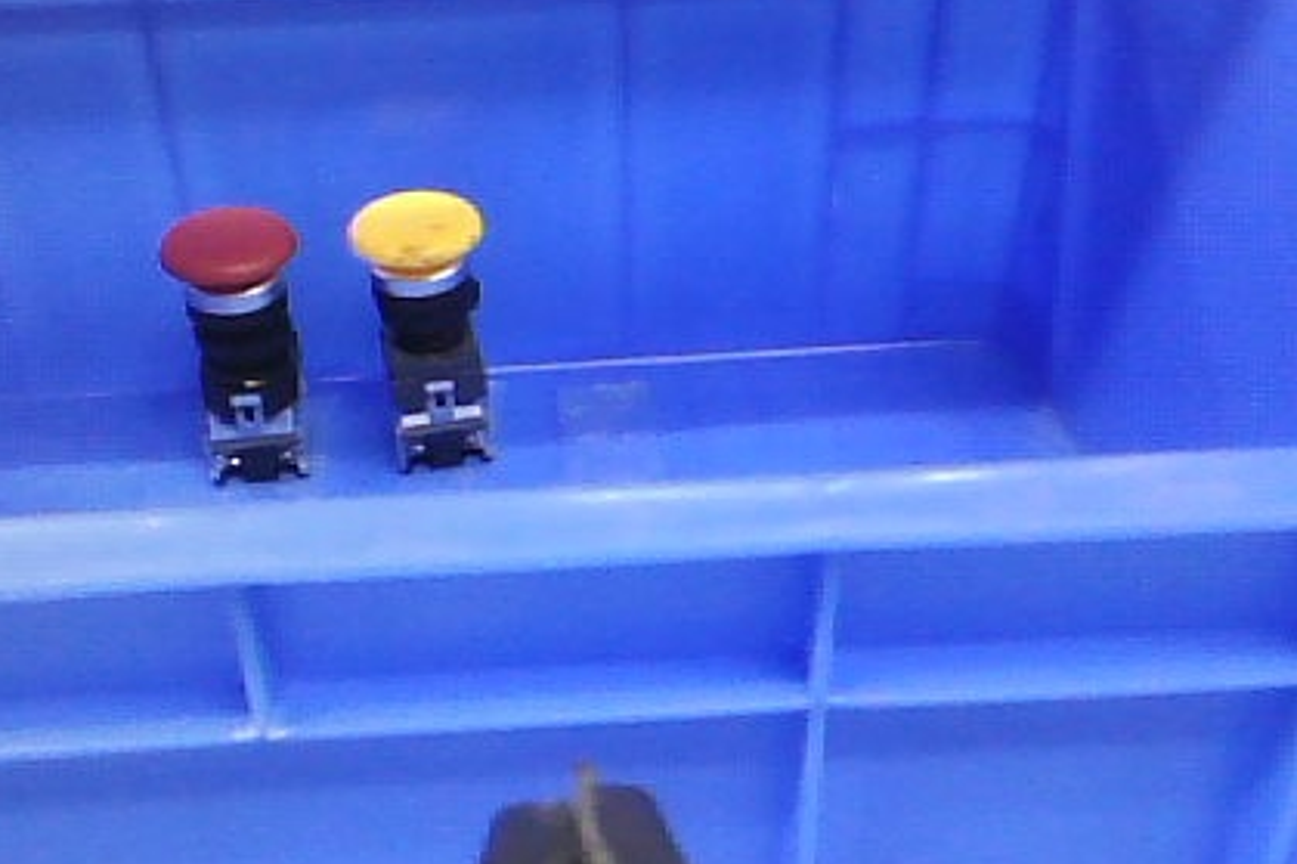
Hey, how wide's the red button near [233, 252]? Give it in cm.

3.8

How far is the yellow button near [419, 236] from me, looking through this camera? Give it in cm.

43.6

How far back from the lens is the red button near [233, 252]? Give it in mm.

436

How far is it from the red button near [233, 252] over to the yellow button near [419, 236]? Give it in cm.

5.3

